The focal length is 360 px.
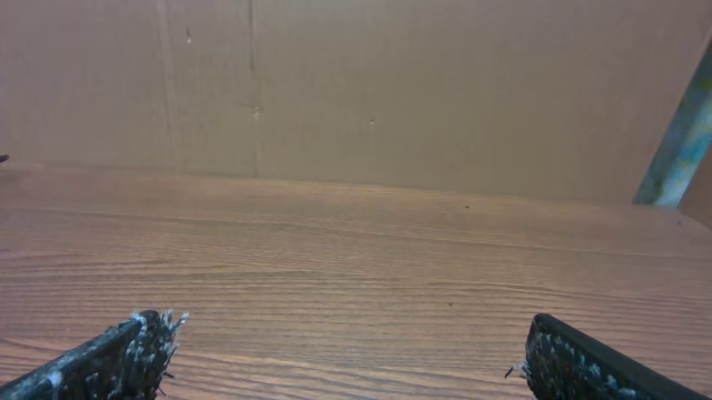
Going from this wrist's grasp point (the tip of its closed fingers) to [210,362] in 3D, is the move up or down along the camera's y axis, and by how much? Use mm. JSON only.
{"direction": "down", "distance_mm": 101}

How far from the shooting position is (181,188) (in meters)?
0.583

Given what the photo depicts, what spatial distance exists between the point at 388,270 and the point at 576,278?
22.8 centimetres

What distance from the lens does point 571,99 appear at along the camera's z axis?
0.575 meters

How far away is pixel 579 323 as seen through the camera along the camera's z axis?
0.362 m

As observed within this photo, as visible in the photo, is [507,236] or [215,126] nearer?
[507,236]

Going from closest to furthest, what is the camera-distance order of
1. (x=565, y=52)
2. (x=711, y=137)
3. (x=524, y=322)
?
(x=524, y=322) → (x=565, y=52) → (x=711, y=137)

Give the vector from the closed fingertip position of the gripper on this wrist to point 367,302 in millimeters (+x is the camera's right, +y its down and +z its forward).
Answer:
(16, 73, 278)

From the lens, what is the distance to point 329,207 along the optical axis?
0.559 meters

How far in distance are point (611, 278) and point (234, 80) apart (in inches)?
23.64

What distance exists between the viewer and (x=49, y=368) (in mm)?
62

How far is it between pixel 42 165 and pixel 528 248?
81.6 cm

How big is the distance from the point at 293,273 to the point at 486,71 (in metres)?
0.426

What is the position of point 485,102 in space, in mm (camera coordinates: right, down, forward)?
(215, -155, 582)

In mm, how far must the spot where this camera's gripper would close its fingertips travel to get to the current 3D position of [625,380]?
58

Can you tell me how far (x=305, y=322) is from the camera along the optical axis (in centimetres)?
34.2

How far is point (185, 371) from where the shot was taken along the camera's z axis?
0.287m

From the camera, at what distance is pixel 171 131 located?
61.6 cm

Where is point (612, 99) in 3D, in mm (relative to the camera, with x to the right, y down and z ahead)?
(416, -159, 573)

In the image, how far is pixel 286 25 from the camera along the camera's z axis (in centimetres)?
54.5

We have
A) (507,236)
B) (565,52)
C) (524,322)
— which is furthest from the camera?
(565,52)

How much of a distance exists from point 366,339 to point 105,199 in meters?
0.454

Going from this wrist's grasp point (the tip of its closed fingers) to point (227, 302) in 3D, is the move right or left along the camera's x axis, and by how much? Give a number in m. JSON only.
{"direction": "left", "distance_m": 0.125}

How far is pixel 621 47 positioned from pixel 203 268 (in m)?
0.667

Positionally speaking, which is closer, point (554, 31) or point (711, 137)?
point (554, 31)

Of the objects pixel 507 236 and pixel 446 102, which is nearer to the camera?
pixel 507 236

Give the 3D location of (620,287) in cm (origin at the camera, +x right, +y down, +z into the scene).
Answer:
(31.5, 10.5, 42.1)
